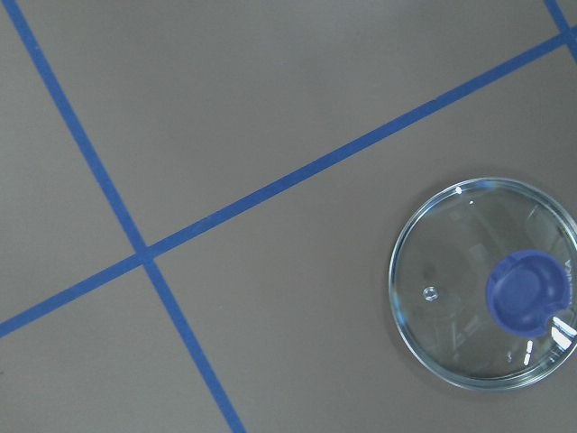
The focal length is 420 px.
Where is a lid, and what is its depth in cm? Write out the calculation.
Pixel: (473, 244)
Opposite edges: (483, 179), (483, 388)
Size in pixels = 388 - 179 = 209 px
True size ≈ 17.3 cm
Distance = focal length × true size / size in pixels = 420 × 17.3 / 209 = 34.8 cm
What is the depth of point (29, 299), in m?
0.324
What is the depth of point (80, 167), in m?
0.327
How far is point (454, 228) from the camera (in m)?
0.346
